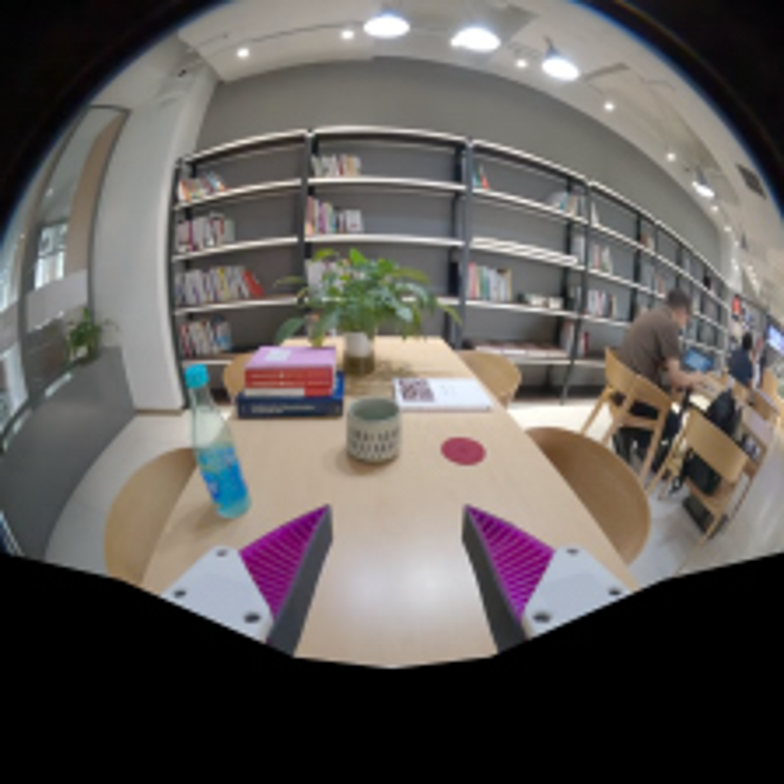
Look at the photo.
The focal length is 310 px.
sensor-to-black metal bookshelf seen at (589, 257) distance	1979 mm
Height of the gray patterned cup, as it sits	91 mm
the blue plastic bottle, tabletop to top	219 mm
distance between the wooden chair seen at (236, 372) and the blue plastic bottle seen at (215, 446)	754 mm
